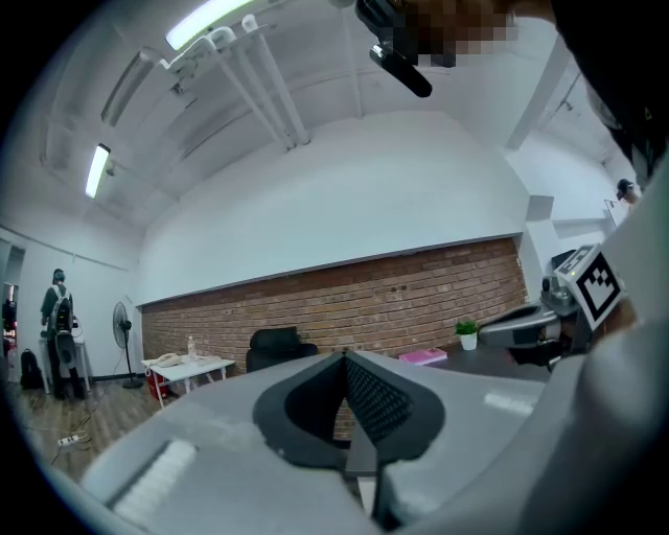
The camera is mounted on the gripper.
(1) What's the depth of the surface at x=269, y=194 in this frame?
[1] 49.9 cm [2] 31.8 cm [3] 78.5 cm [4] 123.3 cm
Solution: 4
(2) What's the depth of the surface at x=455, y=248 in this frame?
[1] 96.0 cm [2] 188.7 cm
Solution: 1
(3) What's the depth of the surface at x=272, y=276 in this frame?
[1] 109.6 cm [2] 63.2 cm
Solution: 1
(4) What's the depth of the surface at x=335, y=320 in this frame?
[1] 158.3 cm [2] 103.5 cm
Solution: 2
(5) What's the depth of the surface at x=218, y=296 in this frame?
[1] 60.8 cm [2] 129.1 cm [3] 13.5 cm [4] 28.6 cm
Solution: 2
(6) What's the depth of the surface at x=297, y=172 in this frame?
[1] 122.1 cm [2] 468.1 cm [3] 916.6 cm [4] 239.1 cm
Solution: 1
